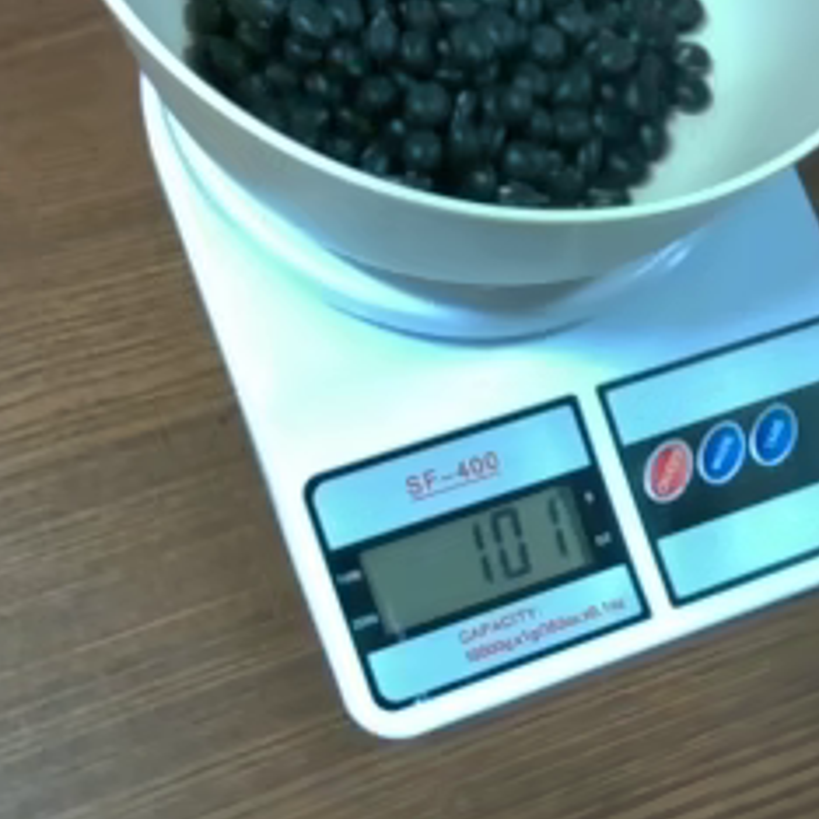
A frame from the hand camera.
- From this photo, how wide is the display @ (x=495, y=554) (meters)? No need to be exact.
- around 0.02 m
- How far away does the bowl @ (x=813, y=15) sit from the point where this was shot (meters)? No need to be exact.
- around 0.24 m
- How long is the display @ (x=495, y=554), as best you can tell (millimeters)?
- around 50 mm
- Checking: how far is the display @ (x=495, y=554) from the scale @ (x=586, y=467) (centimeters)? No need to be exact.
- around 3 cm
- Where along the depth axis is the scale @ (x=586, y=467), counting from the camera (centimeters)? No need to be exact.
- around 27 cm
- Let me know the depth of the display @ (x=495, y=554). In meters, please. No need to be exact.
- around 0.26 m
